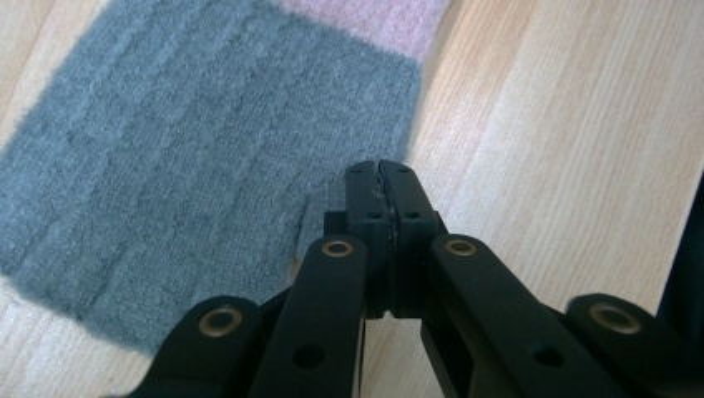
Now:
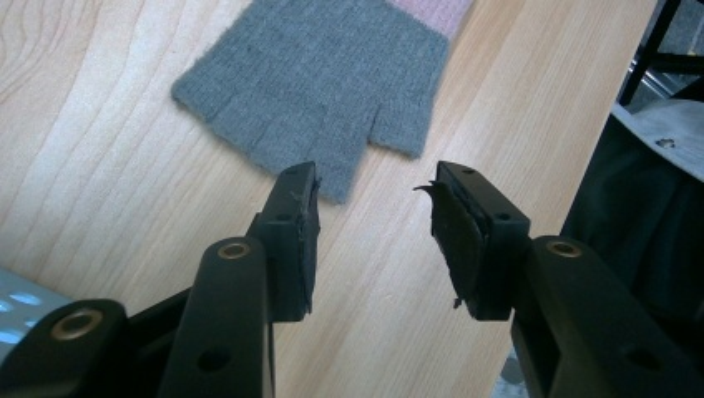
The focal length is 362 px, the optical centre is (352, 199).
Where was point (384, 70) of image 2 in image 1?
[307, 134]
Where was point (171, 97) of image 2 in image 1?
out of view
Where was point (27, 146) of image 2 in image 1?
out of view
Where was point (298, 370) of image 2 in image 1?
out of view
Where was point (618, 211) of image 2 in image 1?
out of view
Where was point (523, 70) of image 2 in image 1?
[557, 88]
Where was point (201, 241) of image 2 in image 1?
out of view
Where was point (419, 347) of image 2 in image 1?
out of view
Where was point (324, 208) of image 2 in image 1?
hidden
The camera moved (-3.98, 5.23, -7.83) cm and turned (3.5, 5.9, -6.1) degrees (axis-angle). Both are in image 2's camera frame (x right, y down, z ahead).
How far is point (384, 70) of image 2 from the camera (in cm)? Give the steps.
In image 1: (307, 134)
Lens distortion: small
Without the rotation = (307, 134) rotated by (-3.5, -5.9, 6.1) degrees = (275, 149)
Parallax in x = 275 - 384 = -109 px
Pixels from centre = 275 - 352 = -77 px
Depth = (focal length * move right - pixels from centre * move ahead) / parallax = (362 * (-3.98) - (-77) * (-7.83)) / (-109) = (-1440.76 - 602.91) / (-109) = -2043.67 / (-109) = 18.7 cm
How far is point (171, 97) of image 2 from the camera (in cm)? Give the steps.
In image 1: out of view, so can't triangulate
Estimated depth ~ 16.5 cm
